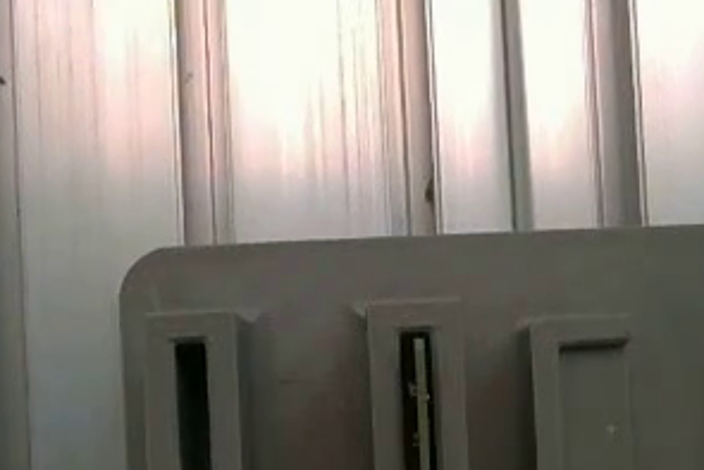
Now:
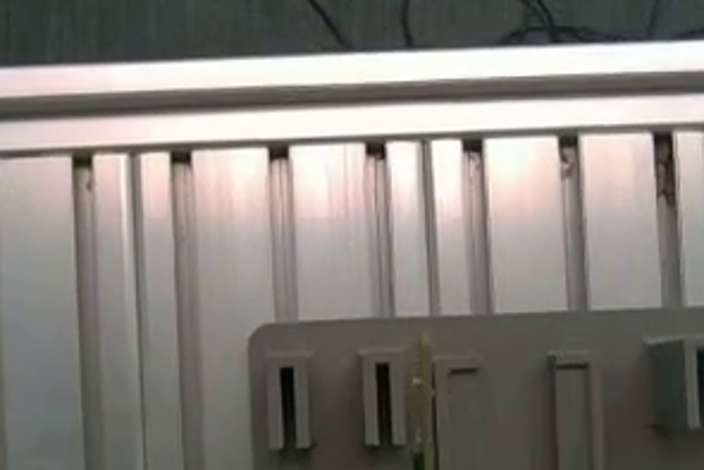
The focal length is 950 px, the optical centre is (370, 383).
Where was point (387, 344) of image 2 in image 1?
[424, 292]
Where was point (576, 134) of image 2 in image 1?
out of view
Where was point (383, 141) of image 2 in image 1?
out of view
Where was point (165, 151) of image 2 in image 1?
out of view
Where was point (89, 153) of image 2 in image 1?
out of view
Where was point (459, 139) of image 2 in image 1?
out of view
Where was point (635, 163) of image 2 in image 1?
out of view
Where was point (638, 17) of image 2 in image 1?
out of view
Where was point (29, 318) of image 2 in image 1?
out of view
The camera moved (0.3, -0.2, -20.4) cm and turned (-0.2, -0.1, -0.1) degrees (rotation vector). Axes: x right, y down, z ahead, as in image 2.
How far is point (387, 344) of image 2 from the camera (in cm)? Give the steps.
Same point in image 1: (424, 292)
Lens distortion: small
With the camera's turn undone = (424, 292) rotated by (0.2, 0.1, 0.1) degrees = (426, 289)
Disparity in y = 289 - 344 = -55 px
Pixels from centre = 289 - 383 = -94 px
Depth = (focal length * move down - pixels from centre * move ahead) / disparity = (950 * (-0.2) - (-94) * (-20.4)) / (-55) = (-190 - 1917.6) / (-55) = -2107.6 / (-55) = 38.3 cm
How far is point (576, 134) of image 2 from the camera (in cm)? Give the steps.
Same point in image 1: out of view, so can't triangulate
Depth by eye: about 39.1 cm
